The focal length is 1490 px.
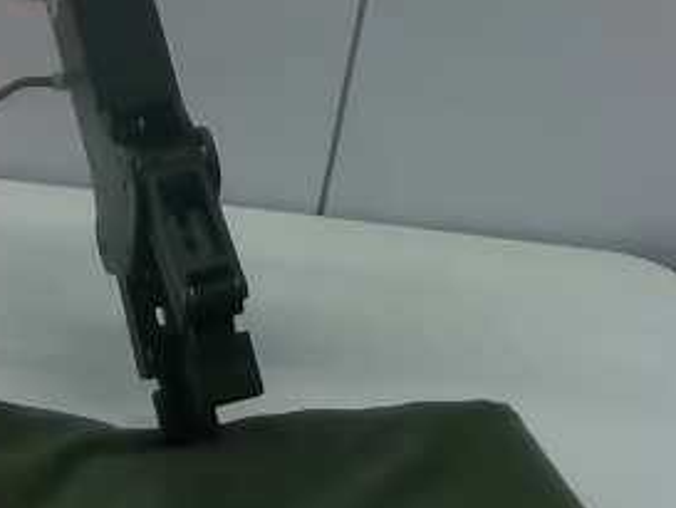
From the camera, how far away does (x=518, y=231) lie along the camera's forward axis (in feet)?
2.902

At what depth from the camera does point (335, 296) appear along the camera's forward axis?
2.372ft

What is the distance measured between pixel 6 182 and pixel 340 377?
0.264 meters

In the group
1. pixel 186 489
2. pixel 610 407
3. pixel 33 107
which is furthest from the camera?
pixel 33 107

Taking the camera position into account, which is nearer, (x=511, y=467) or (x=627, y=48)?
(x=511, y=467)

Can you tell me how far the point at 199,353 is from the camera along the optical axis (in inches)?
19.78

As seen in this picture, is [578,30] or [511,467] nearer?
[511,467]

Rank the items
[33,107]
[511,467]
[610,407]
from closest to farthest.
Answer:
[511,467], [610,407], [33,107]

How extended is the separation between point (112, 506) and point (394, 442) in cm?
13.1

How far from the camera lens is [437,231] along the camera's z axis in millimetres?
860

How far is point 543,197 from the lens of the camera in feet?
2.896

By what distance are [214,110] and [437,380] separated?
24.4 cm

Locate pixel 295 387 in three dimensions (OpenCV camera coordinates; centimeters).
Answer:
(-1.7, 5.4, 60.7)

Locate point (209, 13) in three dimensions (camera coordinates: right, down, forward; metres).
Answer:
(-0.068, -0.126, 0.798)

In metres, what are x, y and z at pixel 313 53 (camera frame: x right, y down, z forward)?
(-0.014, -0.108, 0.818)

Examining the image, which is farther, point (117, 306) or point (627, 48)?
point (627, 48)

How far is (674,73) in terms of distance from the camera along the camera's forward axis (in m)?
0.875

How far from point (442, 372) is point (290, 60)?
237 mm

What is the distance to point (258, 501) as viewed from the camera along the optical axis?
47.9cm

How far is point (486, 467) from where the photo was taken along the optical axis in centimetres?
54.8

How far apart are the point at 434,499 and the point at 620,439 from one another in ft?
0.441

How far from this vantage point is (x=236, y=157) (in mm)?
829

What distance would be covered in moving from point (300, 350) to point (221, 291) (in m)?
0.157
